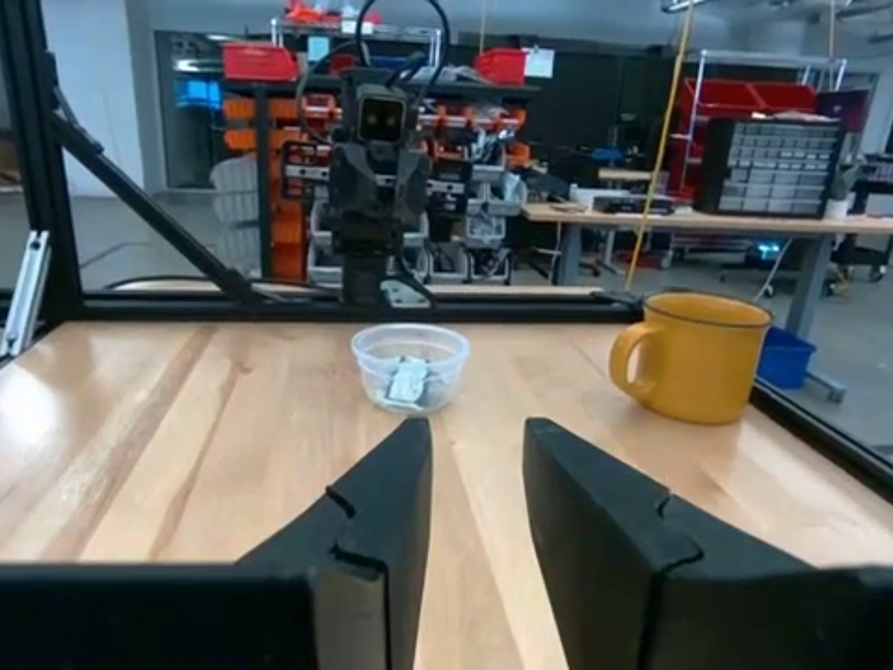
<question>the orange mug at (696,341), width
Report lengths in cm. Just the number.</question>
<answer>11.7</answer>
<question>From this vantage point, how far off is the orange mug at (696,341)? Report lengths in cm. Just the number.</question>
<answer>50.0</answer>
